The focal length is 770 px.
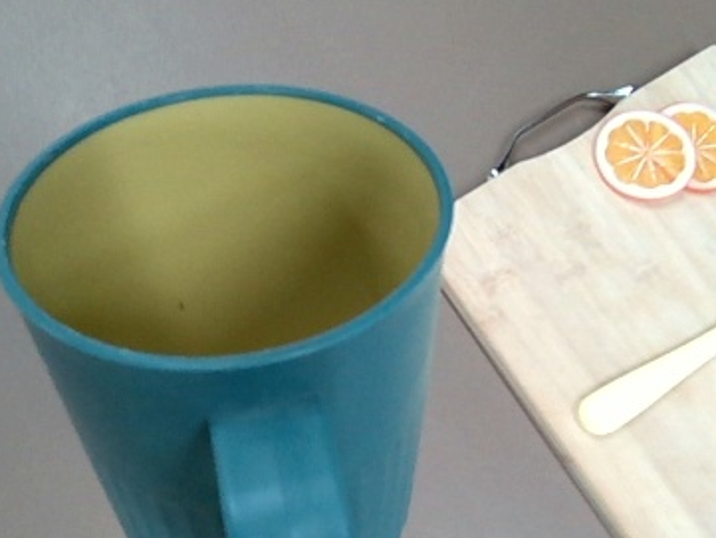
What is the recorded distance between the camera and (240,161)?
17.9 centimetres

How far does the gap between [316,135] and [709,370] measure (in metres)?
0.336

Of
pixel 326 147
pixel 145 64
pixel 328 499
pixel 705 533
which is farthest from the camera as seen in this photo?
pixel 145 64

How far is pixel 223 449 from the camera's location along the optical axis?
0.119m

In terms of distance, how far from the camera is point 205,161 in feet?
0.582

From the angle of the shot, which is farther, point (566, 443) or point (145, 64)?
point (145, 64)

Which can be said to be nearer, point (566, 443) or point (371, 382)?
point (371, 382)

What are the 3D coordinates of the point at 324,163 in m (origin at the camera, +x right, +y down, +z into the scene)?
(-0.008, -0.024, 0.179)

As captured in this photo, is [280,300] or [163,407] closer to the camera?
[163,407]

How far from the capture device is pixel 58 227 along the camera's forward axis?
15.8 cm

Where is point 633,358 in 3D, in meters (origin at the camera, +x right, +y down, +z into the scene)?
(0.154, 0.050, 0.427)

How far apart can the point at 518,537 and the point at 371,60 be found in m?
0.296

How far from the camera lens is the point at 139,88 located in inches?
18.53

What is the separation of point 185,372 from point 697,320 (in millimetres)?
386

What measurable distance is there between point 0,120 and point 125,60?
81 mm

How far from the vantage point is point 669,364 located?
0.424m

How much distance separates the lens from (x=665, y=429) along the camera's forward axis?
41.5cm

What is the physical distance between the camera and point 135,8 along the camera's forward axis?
48.7 centimetres

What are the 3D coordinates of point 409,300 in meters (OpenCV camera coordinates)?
(0.009, 0.006, 0.131)

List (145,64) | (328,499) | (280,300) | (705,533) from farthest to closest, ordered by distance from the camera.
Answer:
(145,64), (705,533), (280,300), (328,499)

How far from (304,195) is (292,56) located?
0.324 metres

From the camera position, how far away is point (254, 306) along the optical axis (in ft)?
0.655
